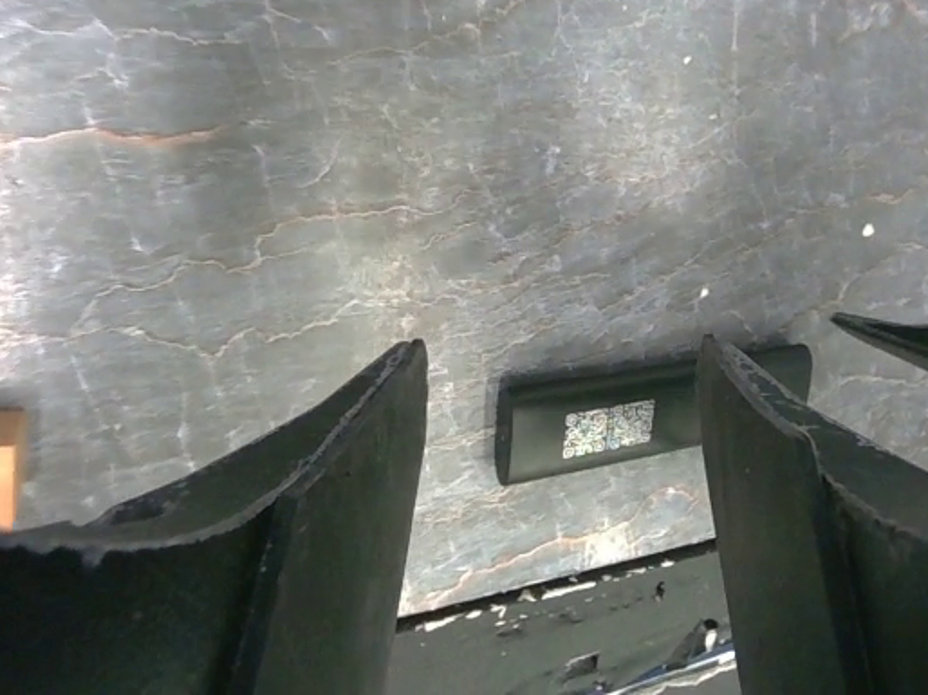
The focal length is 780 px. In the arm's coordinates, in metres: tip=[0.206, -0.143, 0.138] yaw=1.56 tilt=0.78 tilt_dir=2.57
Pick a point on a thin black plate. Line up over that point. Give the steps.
Thin black plate: at (537, 401)
Going straight down, the gripper lands at: (384, 243)
Offset right in the picture: about 0.051 m
Offset up in the picture: about -0.062 m
Picture right, in the arm's axes = (cos(yaw), sin(yaw)) = (cos(1.56), sin(1.56)) = (0.011, 1.000)
Picture up, in the arm's axes = (-sin(yaw), cos(yaw)) = (-1.000, 0.011)
Move = offset right * picture right + offset up * picture up = 0.051 * (0.011, 1.000) + (-0.062) * (-1.000, 0.011) = (0.063, 0.050) m
New position = tip + move = (0.206, -0.143) + (0.063, 0.050) = (0.269, -0.093) m
Length of the move = sqrt(0.063^2 + 0.050^2) = 0.080 m
Already lined up (within 0.02 m)? 0.080 >= 0.02, so no
